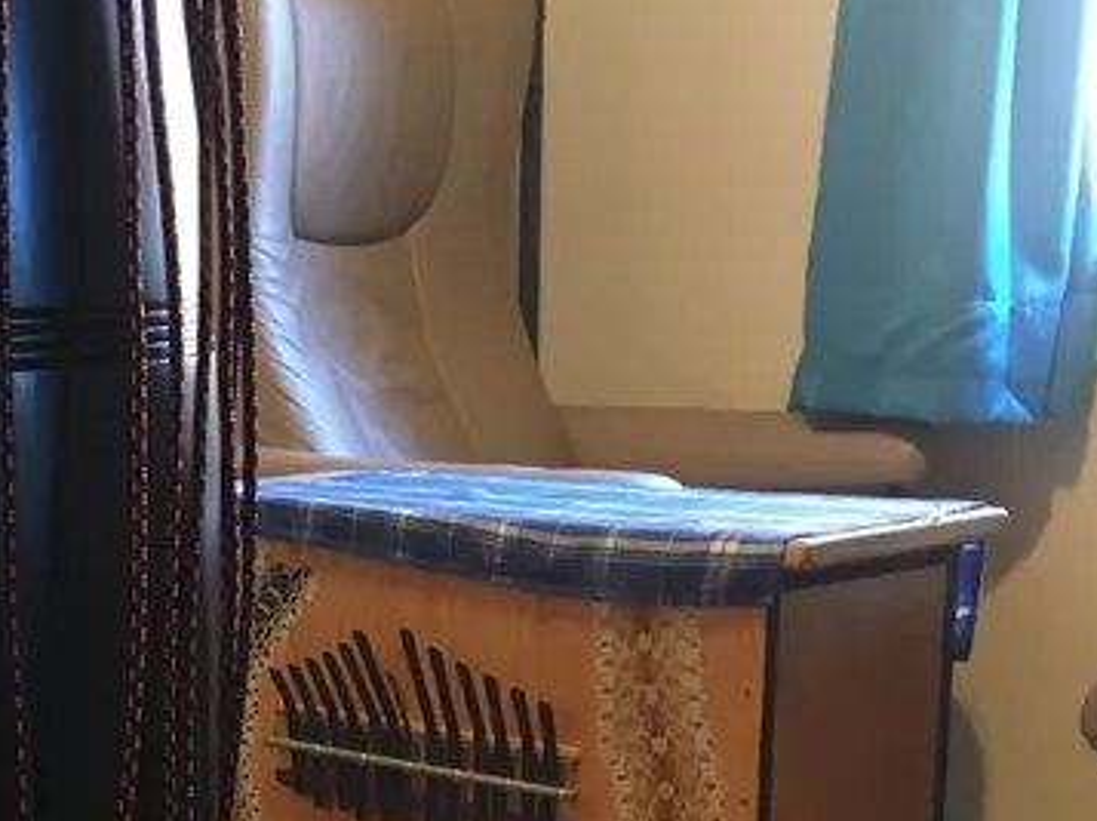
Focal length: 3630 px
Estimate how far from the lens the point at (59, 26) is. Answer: 1.14 metres.
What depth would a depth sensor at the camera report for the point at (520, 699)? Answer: 1.94 metres.
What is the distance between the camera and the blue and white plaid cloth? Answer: 1.88 metres.
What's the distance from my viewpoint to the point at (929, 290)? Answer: 2.64 metres.
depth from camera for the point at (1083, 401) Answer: 2.67 metres.
